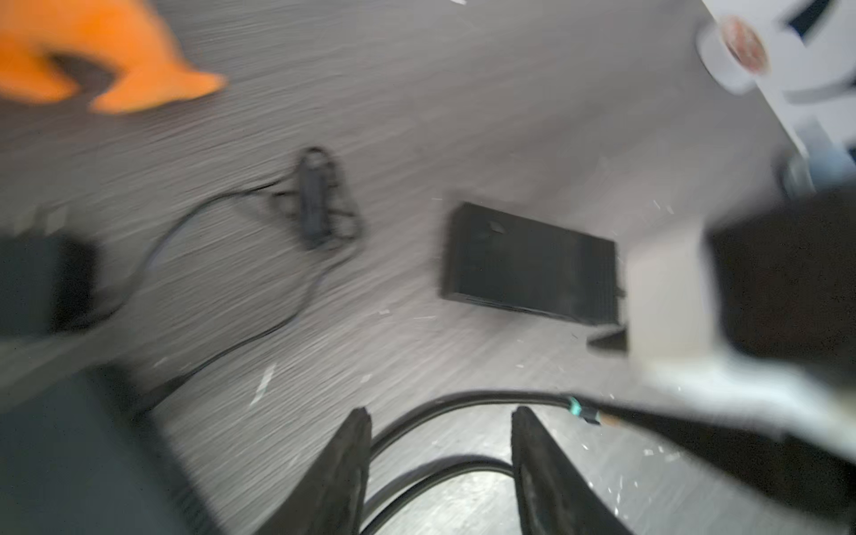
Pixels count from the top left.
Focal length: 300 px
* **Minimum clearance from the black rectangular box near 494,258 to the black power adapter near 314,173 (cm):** 8 centimetres
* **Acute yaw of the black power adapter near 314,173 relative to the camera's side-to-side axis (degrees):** 79°
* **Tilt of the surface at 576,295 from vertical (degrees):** 89°
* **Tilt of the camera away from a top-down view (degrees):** 18°
